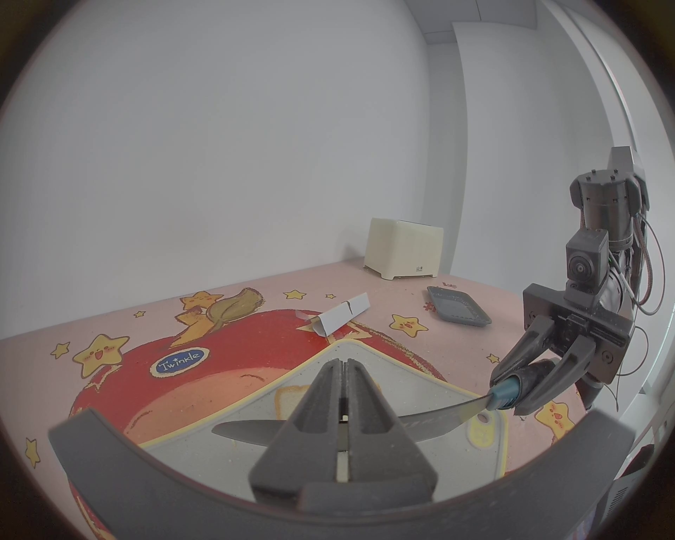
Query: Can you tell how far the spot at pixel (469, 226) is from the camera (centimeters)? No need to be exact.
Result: 108 cm or so.
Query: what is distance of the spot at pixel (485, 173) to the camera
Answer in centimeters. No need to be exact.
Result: About 94 cm.
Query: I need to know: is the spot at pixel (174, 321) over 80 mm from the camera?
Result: Yes
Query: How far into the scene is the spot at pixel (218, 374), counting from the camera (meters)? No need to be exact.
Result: It's roughly 0.14 m from the lens.
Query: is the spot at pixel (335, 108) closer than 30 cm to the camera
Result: No
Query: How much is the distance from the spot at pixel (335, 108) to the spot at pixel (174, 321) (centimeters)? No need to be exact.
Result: 63 cm or so.
